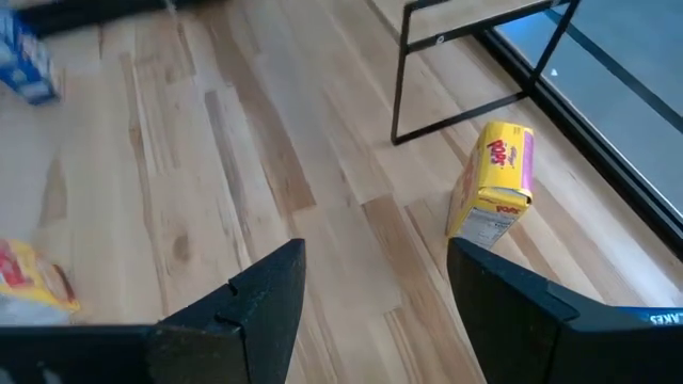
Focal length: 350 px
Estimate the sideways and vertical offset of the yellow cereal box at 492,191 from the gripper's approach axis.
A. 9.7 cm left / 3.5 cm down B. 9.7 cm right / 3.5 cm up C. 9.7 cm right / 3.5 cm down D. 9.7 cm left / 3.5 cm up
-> C. 9.7 cm right / 3.5 cm down
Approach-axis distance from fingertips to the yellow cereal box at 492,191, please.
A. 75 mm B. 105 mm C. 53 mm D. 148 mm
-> D. 148 mm
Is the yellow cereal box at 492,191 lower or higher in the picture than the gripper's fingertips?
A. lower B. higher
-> B. higher
